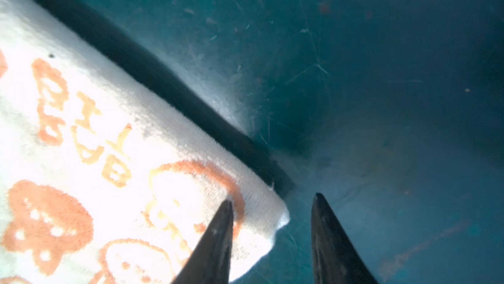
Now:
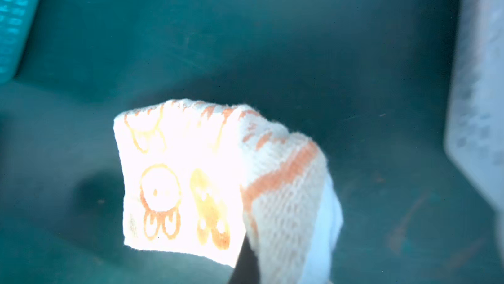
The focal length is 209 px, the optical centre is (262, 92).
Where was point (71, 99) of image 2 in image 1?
out of view
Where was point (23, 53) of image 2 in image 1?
out of view
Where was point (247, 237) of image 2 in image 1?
moved
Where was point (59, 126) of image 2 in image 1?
out of view
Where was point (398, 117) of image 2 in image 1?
out of view
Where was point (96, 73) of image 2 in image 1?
out of view
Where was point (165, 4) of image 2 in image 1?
out of view
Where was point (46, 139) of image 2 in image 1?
out of view
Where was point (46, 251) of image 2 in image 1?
out of view
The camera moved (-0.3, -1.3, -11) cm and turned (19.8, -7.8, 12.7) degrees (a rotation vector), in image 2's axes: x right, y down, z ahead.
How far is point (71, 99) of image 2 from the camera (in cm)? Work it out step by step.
Match in image 1: out of view, so can't triangulate
Depth by eye ≈ 23.7 cm
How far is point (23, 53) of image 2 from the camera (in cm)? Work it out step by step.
Match in image 1: out of view, so can't triangulate
Depth by eye ≈ 24.8 cm
